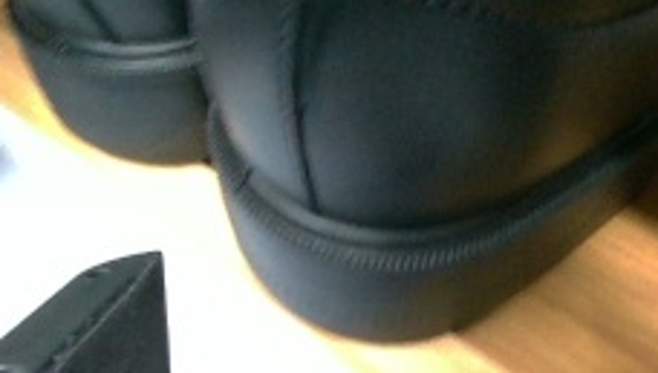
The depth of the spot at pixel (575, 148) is 4.8 in.
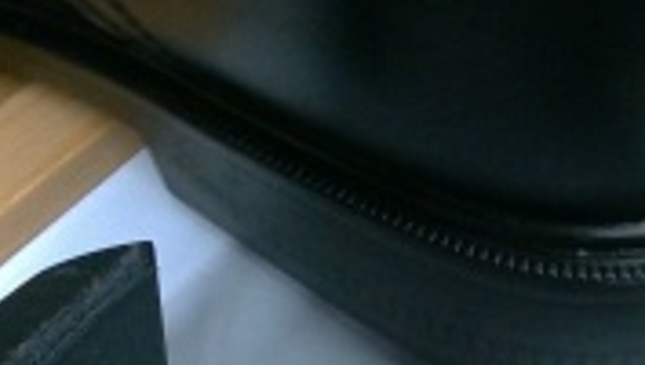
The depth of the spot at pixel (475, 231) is 3.8 in.
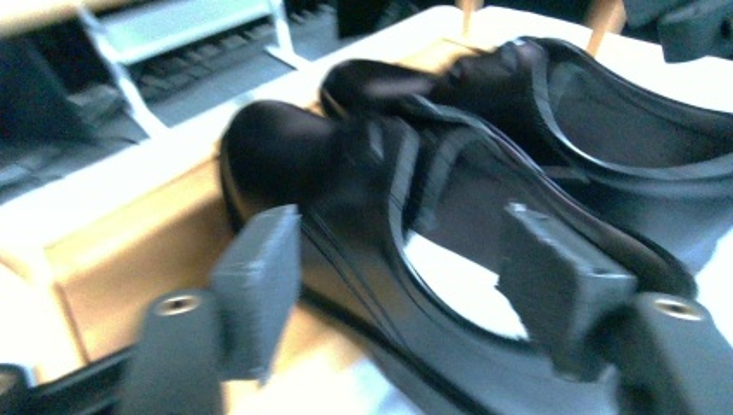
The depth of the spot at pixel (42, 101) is 52.5 in.
